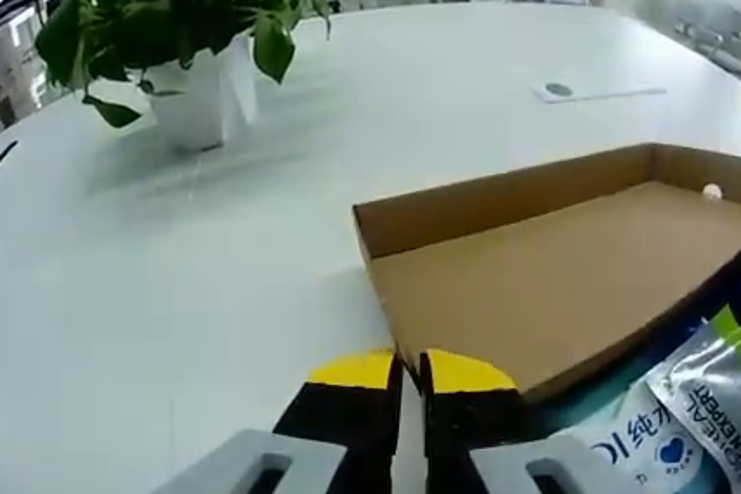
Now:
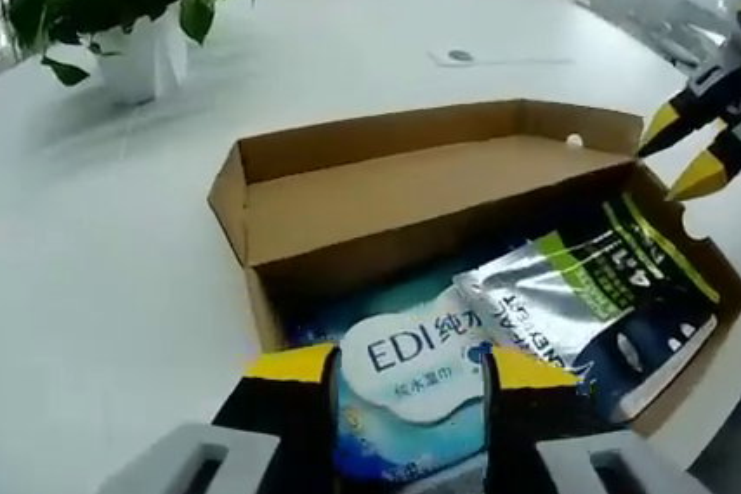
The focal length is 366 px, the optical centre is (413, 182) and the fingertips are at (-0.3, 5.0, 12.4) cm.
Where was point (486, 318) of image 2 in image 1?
[680, 414]
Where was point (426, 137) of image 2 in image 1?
[564, 195]
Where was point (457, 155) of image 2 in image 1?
[594, 212]
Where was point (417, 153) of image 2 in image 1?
[555, 213]
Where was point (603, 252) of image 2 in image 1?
out of view
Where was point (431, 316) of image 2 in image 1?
[623, 421]
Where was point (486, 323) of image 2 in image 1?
[680, 419]
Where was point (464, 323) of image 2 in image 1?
[655, 422]
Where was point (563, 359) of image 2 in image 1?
out of view
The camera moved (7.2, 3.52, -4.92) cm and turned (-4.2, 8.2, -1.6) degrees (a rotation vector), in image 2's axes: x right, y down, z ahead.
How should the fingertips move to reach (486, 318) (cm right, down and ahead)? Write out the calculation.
In image 1: (680, 414)
Lens distortion: too large to triangulate
Estimated depth ≈ 19.7 cm
Right of the camera ≈ 4.2 cm
Down from the camera ≈ 7.8 cm
From the fingertips = (right, down, depth) - fingertips = (4.2, 7.8, 19.7) - (-0.3, 5.0, 12.4) = (4.5, 2.8, 7.3) cm
Between the fingers? no
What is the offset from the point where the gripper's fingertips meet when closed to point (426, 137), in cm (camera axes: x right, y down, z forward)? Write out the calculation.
In image 1: (564, 195)
Lens distortion: too large to triangulate
Estimated depth ≈ 35.0 cm
Right of the camera = (x - centre x) * depth / focal length = (426 - 413) * 35.0 / 366 = 1.2 cm
Down from the camera = (y - centre y) * depth / focal length = (137 - 182) * 35.0 / 366 = -4.3 cm
From the fingertips = (right, down, depth) - fingertips = (1.2, -4.3, 35.0) - (-0.3, 5.0, 12.4) = (1.5, -9.3, 22.6) cm
Between the fingers? no
